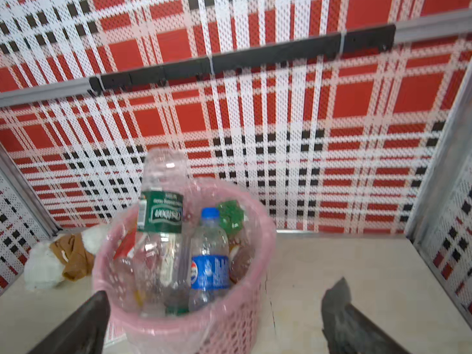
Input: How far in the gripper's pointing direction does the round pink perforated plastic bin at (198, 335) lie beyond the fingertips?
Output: about 7 cm
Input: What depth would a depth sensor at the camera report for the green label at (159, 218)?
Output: about 30 cm
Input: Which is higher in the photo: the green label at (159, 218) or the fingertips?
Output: the green label at (159, 218)
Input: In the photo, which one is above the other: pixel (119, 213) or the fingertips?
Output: pixel (119, 213)
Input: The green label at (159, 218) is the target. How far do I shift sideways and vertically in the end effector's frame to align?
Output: 7 cm left, then 9 cm down
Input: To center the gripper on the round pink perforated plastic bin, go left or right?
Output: left
